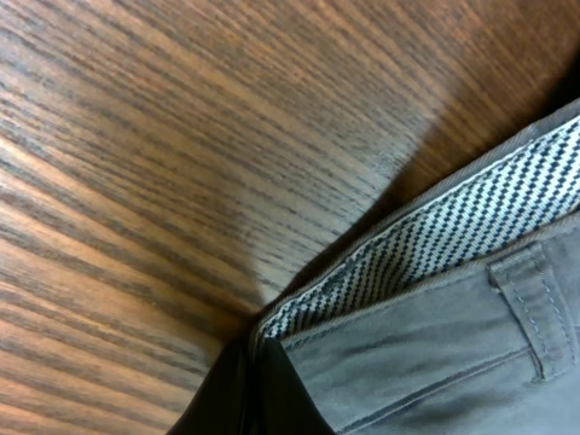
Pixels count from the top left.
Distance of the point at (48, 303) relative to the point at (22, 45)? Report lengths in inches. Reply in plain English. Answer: Straight-line distance, the point at (22, 45) to the point at (48, 303): 2.0 in.
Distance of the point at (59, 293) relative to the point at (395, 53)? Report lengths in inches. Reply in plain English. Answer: Straight-line distance, the point at (395, 53) to the point at (59, 293): 3.3 in.
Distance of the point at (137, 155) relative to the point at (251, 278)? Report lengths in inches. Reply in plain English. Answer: Straight-line distance, the point at (251, 278) to the point at (137, 155): 1.5 in.
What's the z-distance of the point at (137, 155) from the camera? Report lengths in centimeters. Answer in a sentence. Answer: From the viewpoint of this photo, the point at (137, 155) is 7.0 cm away.
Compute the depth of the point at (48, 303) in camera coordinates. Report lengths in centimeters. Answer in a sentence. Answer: In this image, the depth of the point at (48, 303) is roughly 7.8 cm.
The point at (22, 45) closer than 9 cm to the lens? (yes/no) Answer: Yes
